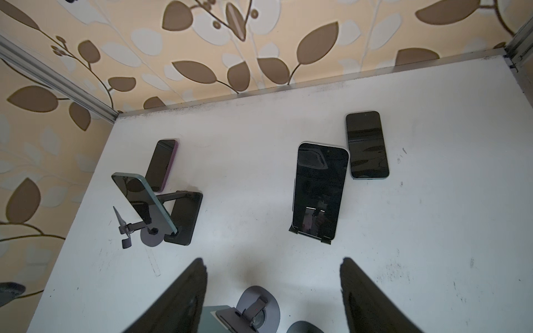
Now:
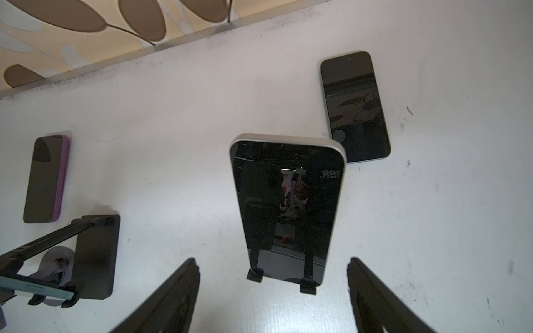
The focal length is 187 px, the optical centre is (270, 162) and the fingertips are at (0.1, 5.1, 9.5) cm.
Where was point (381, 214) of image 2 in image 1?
[380, 215]
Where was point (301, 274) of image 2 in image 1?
[322, 234]
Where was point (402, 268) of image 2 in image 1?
[392, 252]
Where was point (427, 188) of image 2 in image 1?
[414, 201]
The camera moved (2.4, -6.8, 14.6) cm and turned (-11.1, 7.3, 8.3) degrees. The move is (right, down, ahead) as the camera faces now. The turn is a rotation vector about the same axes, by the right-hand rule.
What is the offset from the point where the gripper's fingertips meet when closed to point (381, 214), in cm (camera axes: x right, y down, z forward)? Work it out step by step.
In image 1: (380, 215)
Lens distortion: small
Corrected for the turn = (380, 215) rotated by (11.1, -7.3, -8.3) degrees = (351, 162)
Shift in y = 162 - 214 = -52 px
Pixels from centre = 162 - 162 = 0 px
Depth = (focal length · move down - pixels from centre · move ahead) / shift = (187 · (-6.8) - 0 · 14.6) / (-52) = (-1271.6 - 0) / (-52) = -1271.6 / (-52) = 24.5 cm
Right of the camera ≈ 14.5 cm
Down from the camera ≈ 6.3 cm
From the fingertips = (right, down, depth) - fingertips = (14.5, 6.3, 24.5) - (0.1, 5.1, 9.5) = (14.4, 1.2, 15.0) cm
Between the fingers? no
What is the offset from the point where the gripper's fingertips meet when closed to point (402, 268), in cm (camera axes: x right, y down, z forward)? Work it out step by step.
In image 1: (392, 252)
Lens distortion: small
Corrected for the turn = (392, 252) rotated by (11.1, -7.3, -8.3) degrees = (362, 192)
Shift in y = 192 - 268 = -76 px
Pixels from centre = 192 - 162 = 30 px
Depth = (focal length · move down - pixels from centre · move ahead) / shift = (187 · (-6.8) - 30 · 14.6) / (-76) = (-1271.6 - 438) / (-76) = -1709.6 / (-76) = 22.5 cm
Right of the camera ≈ 15.8 cm
Down from the camera ≈ 11.9 cm
From the fingertips = (right, down, depth) - fingertips = (15.8, 11.9, 22.5) - (0.1, 5.1, 9.5) = (15.7, 6.8, 13.0) cm
Between the fingers? no
